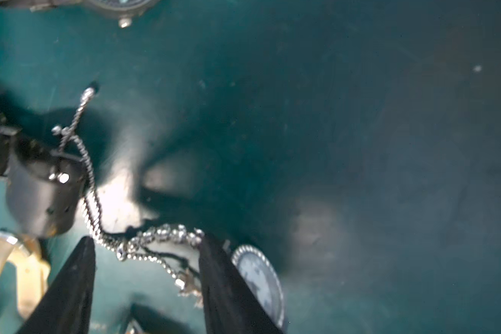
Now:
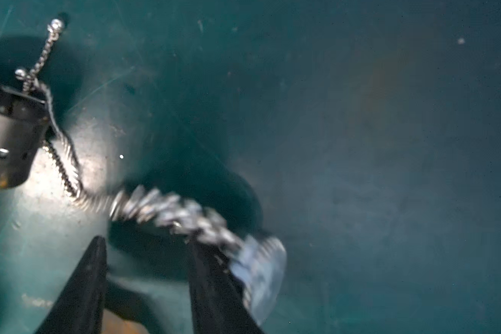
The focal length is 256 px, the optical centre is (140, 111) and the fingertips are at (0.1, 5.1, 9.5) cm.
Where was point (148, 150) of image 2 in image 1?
[170, 193]
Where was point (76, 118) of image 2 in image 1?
[108, 170]
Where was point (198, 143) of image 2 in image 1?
[214, 185]
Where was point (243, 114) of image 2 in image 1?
[251, 157]
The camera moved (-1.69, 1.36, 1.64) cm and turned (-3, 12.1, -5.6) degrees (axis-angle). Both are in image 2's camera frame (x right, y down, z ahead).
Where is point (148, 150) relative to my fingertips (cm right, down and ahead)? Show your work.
Same point in image 1: (170, 193)
Lens distortion: small
Without the rotation = (170, 193) rotated by (3, -12.1, 5.6) degrees = (108, 178)
Parallax in x = 108 - 148 = -40 px
Pixels from centre = 108 - 140 = -32 px
Depth = (focal length · move right - pixels from centre · move ahead) / parallax = (256 · (-1.69) - (-32) · 1.64) / (-40) = (-432.64 - (-52.48)) / (-40) = -380.16 / (-40) = 9.5 cm
Right of the camera = (x - centre x) · depth / focal length = (148 - 140) · 9.5 / 256 = 0.3 cm
Down from the camera = (y - centre y) · depth / focal length = (150 - 111) · 9.5 / 256 = 1.4 cm
From the fingertips = (right, down, depth) - fingertips = (0.3, 1.4, 9.5) - (0.1, 5.1, 9.5) = (0.2, -3.7, 0.0) cm
Between the fingers? no
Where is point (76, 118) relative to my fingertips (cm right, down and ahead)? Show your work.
Same point in image 1: (108, 170)
Lens distortion: small, but non-square pixels can throw off triangulation
Depth by eye ≈ 9.8 cm
Right of the camera = (x - centre x) · depth / focal length = (76 - 140) · 9.8 / 256 = -2.5 cm
Down from the camera = (y - centre y) · depth / focal length = (118 - 111) · 9.8 / 256 = 0.3 cm
From the fingertips = (right, down, depth) - fingertips = (-2.5, 0.3, 9.8) - (0.1, 5.1, 9.5) = (-2.6, -4.8, 0.3) cm
Between the fingers? no
